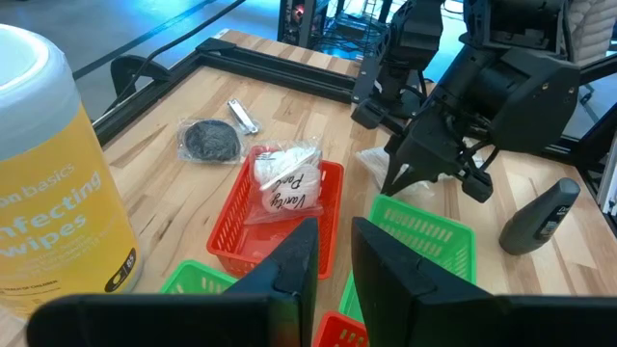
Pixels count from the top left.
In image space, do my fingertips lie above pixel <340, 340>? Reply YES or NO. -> YES
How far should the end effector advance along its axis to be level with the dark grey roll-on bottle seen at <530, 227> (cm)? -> 21.8 centimetres
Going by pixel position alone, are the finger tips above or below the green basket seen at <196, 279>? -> above
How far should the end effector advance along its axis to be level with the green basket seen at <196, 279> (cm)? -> 12.5 centimetres
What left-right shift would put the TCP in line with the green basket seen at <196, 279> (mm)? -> 109 millimetres to the left
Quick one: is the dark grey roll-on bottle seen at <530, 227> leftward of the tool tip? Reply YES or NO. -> NO
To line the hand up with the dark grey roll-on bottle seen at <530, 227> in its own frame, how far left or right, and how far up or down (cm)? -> 24.2 centimetres to the right, 12.1 centimetres down
